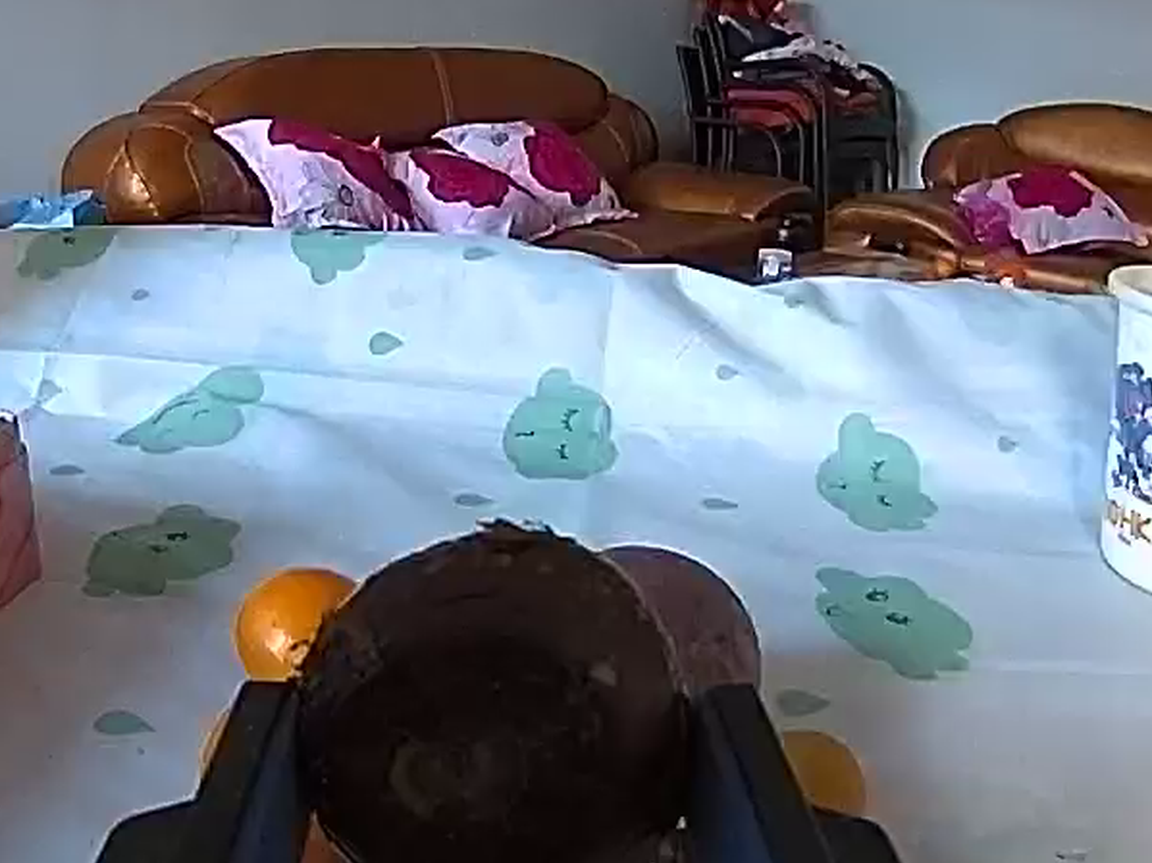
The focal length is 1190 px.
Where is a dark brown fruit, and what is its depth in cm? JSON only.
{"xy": [494, 723], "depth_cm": 10.9}
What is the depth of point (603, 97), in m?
3.837
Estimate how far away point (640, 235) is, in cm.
313.7
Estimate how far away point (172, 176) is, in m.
2.587
